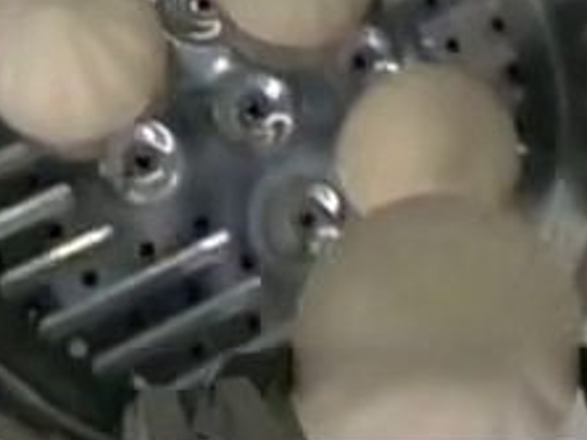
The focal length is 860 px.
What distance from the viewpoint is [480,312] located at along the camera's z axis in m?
0.216

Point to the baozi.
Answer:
(427, 320)

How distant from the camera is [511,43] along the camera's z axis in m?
0.371

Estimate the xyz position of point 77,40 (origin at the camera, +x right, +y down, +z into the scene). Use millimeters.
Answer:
(-77, -65, 320)

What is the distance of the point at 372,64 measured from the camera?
0.372 metres

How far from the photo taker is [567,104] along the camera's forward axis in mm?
354

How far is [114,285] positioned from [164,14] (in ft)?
0.378

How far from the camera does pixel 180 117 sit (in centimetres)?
36.6

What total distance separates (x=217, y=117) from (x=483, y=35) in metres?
0.122

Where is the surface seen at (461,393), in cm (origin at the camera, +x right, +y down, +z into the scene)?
(4.1, 4.2, 20.9)

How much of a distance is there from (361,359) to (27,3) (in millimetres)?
189

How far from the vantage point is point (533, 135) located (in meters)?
0.366

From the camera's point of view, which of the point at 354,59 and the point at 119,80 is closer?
the point at 119,80

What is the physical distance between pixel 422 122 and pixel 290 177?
0.214 ft

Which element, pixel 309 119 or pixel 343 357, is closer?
pixel 343 357

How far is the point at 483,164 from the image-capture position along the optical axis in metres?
0.329

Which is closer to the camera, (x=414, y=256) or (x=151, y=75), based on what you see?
(x=414, y=256)

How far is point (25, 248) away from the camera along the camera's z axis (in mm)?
358
